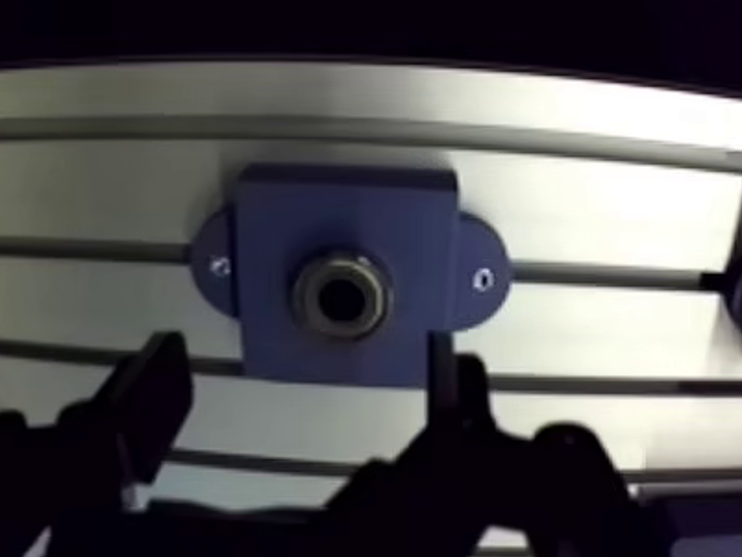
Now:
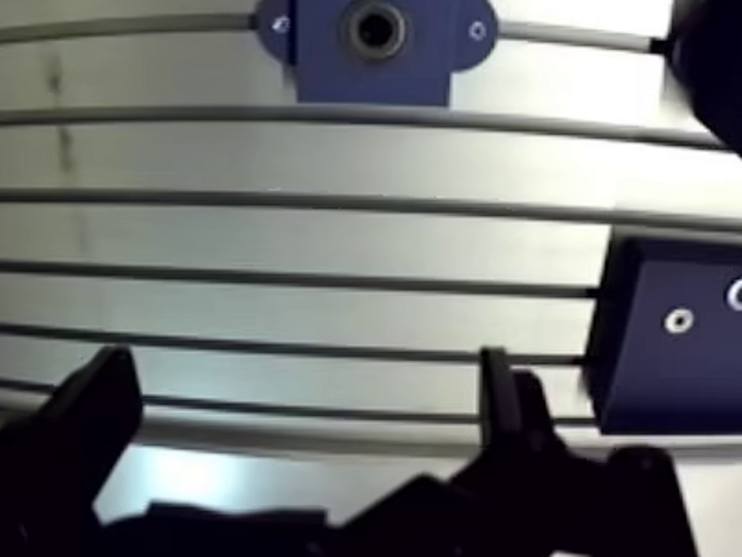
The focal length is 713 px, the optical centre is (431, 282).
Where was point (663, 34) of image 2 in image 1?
[719, 266]
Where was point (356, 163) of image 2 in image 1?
[324, 427]
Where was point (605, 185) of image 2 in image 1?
[634, 444]
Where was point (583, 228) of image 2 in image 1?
hidden
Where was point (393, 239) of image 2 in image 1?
hidden
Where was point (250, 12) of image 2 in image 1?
[183, 241]
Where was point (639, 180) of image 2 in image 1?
[676, 437]
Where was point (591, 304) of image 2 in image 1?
out of view
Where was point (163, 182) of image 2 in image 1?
hidden
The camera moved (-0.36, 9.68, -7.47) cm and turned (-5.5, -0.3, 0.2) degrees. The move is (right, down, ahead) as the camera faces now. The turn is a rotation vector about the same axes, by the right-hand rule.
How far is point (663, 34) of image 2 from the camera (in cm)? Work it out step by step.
In image 1: (719, 266)
Lens distortion: too large to triangulate
Estimated depth: about 33.9 cm
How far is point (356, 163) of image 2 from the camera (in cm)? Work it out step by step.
In image 1: (324, 427)
Lens distortion: small
With the camera's turn undone = (324, 427) rotated by (5.5, 0.3, -0.2) degrees = (330, 357)
Shift in y = 357 - 163 = 194 px
Pixels from centre = 357 - 282 = 75 px
Depth = (focal length * move down - pixels from centre * move ahead) / shift = (713 * 9.68 - 75 * (-7.47)) / 194 = (6901.84 - (-560.25)) / 194 = 7462.09 / 194 = 38.5 cm
